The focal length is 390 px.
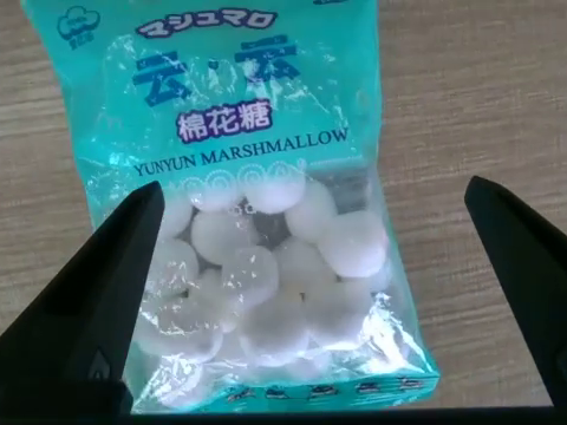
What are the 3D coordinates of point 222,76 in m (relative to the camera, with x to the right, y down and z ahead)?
(-0.024, -0.055, 0.154)

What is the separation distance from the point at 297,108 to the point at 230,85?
28 mm

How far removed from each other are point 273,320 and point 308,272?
0.080 ft

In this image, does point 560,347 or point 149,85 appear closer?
point 560,347

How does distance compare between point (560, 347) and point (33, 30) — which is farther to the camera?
point (33, 30)

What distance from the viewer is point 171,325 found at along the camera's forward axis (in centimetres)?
14.7

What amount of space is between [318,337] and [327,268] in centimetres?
2.8

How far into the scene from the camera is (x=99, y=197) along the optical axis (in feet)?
0.525

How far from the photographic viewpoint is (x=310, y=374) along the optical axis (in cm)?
15.5

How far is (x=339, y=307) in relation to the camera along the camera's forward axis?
156 mm

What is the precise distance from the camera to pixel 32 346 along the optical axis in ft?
0.223

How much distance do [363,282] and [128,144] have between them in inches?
4.41

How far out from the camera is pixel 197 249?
156 mm

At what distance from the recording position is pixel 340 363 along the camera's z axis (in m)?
0.156

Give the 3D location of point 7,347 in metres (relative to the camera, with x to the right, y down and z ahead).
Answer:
(-0.049, 0.024, 0.067)

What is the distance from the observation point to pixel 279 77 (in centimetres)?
15.4

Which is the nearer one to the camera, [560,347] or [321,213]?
[560,347]
